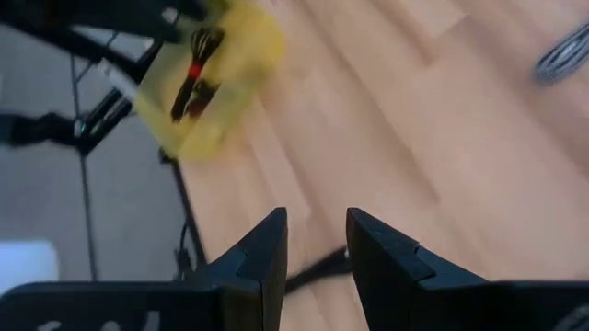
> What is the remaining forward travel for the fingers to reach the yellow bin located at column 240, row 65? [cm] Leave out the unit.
35.4
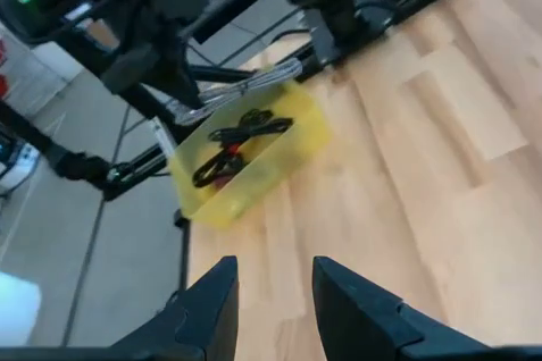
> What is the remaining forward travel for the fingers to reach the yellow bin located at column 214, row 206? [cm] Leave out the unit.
42.2
